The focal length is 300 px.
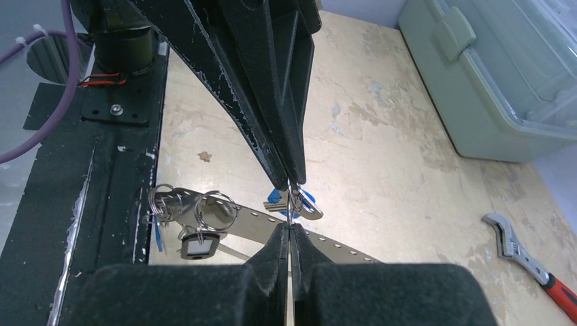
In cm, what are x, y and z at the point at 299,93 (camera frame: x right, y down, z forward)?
(0.3, -3.8, 15.0)

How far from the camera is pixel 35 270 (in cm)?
24.9

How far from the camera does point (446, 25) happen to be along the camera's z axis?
53.6 centimetres

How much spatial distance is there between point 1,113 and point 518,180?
30.71 inches

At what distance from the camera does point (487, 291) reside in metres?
0.032

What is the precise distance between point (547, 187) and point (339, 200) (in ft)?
1.567

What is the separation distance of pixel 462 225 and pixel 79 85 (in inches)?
21.82

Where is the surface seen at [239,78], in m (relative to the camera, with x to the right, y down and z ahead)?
(-0.021, -0.035, 0.115)

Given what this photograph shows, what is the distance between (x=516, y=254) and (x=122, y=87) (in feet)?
1.964

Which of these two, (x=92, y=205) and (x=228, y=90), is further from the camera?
(x=92, y=205)

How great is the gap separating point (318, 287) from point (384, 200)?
405 mm

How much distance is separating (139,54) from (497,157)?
601 mm

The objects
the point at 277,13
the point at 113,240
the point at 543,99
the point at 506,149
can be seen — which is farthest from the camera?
the point at 506,149

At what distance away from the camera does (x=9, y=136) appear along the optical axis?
29.5 centimetres

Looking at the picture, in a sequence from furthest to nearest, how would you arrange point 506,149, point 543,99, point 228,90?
point 506,149 > point 543,99 > point 228,90

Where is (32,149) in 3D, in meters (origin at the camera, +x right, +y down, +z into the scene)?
(-0.266, -0.018, 0.296)

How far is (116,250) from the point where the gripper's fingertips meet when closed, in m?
0.220

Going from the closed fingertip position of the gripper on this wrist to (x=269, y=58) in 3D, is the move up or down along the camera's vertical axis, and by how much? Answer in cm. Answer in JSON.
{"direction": "up", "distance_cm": 6.6}

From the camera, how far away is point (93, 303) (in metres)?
0.031

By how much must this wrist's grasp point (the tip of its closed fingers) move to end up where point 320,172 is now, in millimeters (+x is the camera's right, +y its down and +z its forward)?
(39, -19, 264)

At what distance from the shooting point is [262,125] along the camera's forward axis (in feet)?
0.403

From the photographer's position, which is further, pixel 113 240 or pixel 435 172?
pixel 435 172

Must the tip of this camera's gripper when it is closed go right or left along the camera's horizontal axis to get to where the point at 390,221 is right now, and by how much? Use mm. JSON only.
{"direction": "right", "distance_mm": 135}

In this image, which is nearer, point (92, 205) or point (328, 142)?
point (92, 205)

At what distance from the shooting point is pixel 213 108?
40.7cm

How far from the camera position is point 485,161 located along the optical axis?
551 millimetres

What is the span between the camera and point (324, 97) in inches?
19.41
